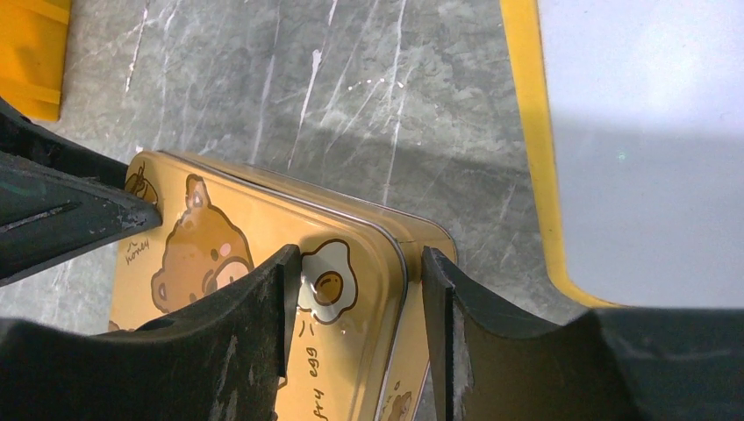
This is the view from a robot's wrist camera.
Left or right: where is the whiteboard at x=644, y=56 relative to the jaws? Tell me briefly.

Right, as far as I can tell.

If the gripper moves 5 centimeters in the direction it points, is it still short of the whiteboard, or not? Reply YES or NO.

YES

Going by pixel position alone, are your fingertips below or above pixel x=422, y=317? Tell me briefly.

In the camera image, the fingertips are above pixel x=422, y=317.

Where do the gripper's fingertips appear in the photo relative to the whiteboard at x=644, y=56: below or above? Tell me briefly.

The gripper's fingertips appear below the whiteboard at x=644, y=56 in the photo.

